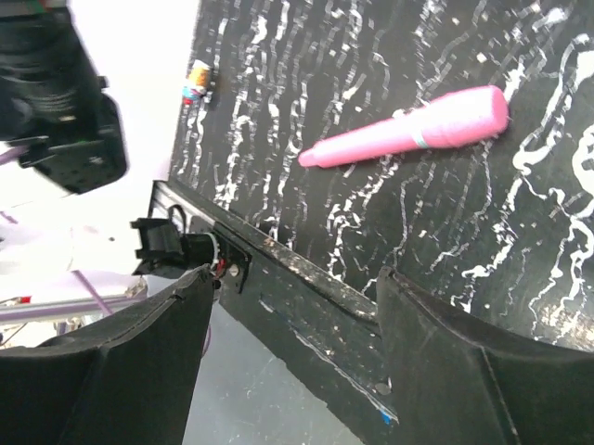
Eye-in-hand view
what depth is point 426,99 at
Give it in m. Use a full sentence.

Measured from the camera, point 426,99 is 0.356 m away.

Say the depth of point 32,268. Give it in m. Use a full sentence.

Point 32,268 has a depth from the camera of 0.433 m.

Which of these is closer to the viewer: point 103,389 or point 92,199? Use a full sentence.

Of point 103,389 and point 92,199, the camera is closer to point 103,389.

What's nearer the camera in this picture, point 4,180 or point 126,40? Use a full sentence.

Weighing point 4,180 against point 126,40 for camera distance, the nearer is point 4,180.

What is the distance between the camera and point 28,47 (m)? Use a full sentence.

Relative to the camera, point 28,47 sits at a depth of 0.211 m.

